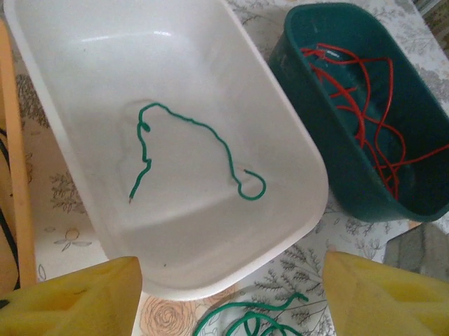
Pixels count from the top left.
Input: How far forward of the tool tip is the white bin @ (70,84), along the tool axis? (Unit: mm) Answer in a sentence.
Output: Along the gripper's pointing direction, the white bin @ (70,84) lies ahead of the fingertips by 161 mm.
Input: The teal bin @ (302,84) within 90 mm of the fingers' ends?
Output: No
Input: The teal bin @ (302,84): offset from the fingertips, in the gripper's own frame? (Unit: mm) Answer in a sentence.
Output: It's 69 mm to the right, 31 mm up and 199 mm forward in the gripper's frame.
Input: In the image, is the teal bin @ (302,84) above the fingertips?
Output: Yes.
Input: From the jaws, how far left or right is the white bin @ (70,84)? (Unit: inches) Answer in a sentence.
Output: The left/right gap between the gripper fingers and the white bin @ (70,84) measures 5.2 in to the left.
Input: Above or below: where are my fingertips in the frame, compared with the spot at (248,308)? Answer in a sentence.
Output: The fingertips appear above the spot at (248,308) in the frame.
